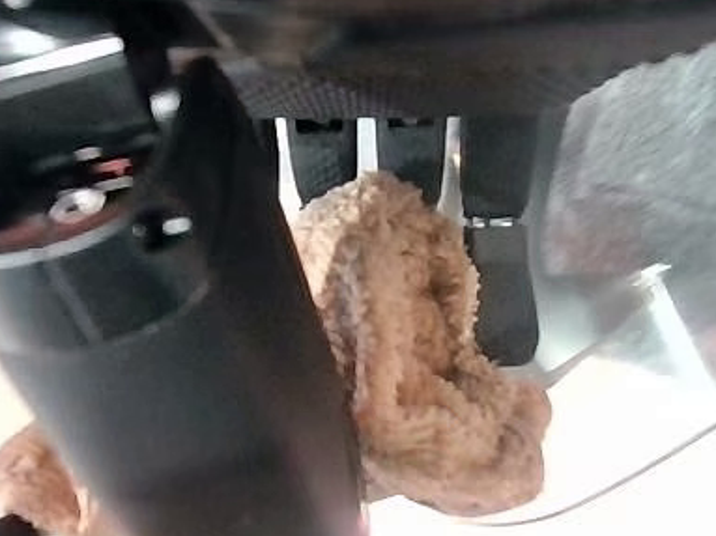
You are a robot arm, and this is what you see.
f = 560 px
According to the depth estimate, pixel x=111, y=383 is 2.5 in from the camera.
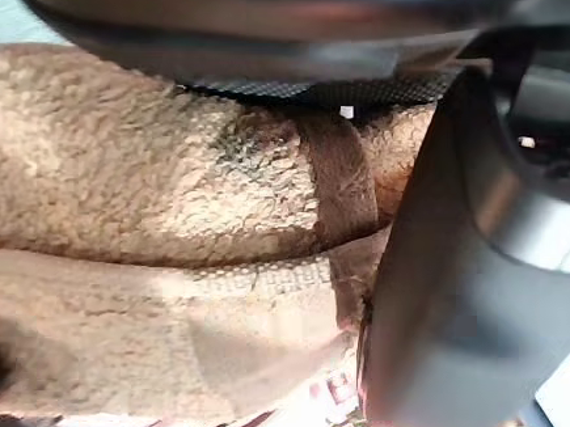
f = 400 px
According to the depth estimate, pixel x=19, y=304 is 3.9 in from the camera.
